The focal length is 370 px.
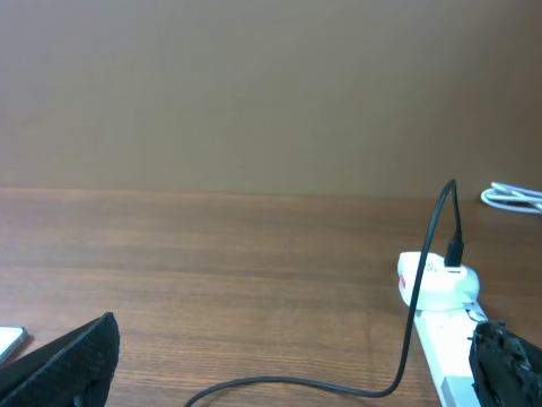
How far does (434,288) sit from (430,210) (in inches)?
11.50

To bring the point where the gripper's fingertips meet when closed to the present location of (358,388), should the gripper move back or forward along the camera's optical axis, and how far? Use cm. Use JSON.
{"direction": "forward", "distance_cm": 20.0}

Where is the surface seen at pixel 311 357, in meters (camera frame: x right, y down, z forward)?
(0.036, 0.138, 0.325)

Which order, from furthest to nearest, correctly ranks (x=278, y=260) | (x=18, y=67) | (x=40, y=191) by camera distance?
(x=40, y=191) → (x=18, y=67) → (x=278, y=260)

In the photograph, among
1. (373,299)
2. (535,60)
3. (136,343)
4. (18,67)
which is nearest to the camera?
(136,343)

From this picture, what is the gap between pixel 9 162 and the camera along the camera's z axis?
66.7cm

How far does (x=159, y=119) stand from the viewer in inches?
24.12

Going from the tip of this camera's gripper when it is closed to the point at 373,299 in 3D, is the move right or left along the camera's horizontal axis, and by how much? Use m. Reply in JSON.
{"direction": "right", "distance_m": 0.106}

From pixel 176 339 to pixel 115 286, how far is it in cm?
11.9

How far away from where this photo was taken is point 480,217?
56.6cm

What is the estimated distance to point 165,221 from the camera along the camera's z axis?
563 mm

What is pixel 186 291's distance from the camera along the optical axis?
1.356 feet

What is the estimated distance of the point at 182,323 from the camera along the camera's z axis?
1.205ft

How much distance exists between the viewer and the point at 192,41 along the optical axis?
55.7 cm

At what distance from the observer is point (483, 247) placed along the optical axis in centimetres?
48.5

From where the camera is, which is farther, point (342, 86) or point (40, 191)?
point (40, 191)

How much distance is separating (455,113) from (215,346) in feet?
1.640

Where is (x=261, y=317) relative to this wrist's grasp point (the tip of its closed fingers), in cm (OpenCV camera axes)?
(-1.5, 8.0, 27.8)

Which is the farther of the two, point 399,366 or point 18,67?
point 18,67

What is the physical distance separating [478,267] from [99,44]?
625 mm

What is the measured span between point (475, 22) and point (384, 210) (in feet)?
1.016

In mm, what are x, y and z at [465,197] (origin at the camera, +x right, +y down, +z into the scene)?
(347, -11, 628)

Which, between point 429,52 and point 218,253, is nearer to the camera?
point 218,253

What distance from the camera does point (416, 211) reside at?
58.4 centimetres

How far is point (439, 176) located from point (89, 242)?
55.6cm

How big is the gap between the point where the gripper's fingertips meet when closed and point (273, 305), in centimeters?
30.3

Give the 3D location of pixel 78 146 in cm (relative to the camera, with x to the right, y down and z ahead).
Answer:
(-32.6, -9.7, 64.4)
